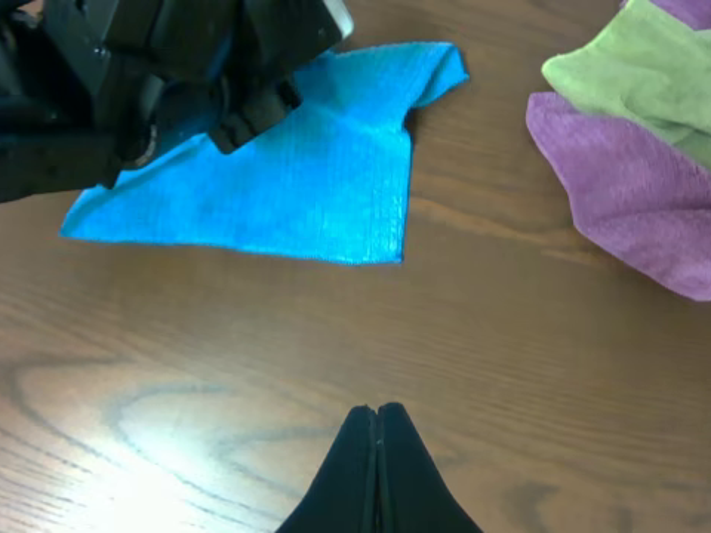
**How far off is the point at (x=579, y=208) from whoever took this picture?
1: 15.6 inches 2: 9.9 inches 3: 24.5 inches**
1

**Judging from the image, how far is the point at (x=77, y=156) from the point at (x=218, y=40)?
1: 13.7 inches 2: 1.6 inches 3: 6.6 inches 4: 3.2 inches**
4

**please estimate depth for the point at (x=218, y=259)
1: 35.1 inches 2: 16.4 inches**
2

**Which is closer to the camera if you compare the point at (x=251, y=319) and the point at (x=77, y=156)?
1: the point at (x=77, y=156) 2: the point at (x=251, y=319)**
1

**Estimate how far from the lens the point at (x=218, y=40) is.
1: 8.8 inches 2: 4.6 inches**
1

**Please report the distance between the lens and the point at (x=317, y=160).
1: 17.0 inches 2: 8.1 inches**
1

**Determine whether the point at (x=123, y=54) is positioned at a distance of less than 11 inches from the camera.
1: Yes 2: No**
1

